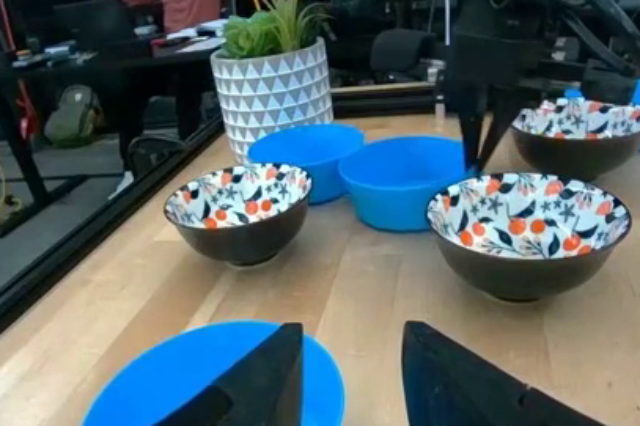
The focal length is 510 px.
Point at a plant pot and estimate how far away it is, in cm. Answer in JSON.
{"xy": [275, 98], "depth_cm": 55.2}
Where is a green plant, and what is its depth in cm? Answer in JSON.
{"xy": [279, 32], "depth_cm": 54.4}
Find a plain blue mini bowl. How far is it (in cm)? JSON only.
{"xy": [181, 365], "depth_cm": 27.9}
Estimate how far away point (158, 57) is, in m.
1.855
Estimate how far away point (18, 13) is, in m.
2.998
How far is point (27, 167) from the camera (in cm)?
261.4
